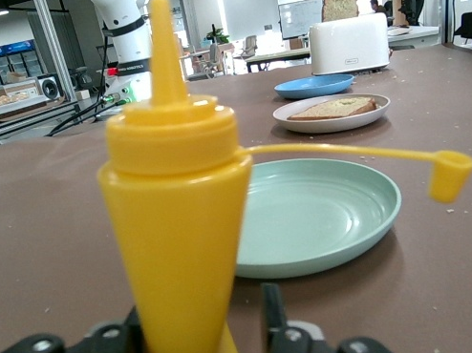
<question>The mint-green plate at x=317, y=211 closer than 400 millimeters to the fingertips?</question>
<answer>yes</answer>
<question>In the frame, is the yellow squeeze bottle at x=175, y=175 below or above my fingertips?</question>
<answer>above</answer>
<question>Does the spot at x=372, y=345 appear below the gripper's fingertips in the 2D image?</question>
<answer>yes</answer>
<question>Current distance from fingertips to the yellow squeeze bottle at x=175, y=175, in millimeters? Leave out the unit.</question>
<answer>102</answer>
